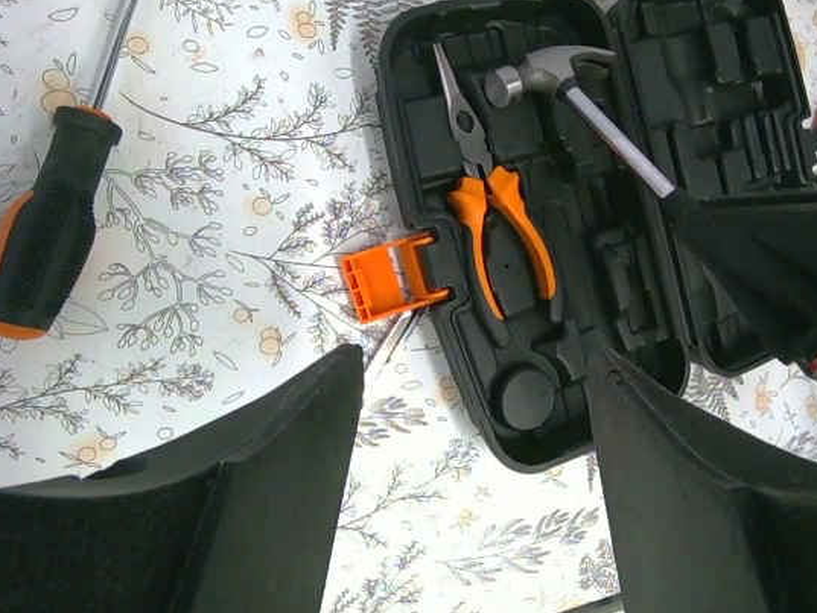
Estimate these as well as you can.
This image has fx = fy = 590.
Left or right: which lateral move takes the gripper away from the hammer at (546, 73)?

left

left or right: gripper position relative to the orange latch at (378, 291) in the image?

right

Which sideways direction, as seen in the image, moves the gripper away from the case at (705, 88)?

left

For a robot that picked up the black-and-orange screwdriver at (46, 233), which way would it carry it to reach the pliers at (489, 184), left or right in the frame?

right

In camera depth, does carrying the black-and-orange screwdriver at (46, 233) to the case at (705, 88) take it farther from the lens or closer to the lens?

farther

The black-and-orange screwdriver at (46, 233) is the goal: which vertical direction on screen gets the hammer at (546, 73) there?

down

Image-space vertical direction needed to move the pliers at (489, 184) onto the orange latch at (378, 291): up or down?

down

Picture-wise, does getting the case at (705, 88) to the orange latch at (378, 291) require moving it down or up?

down

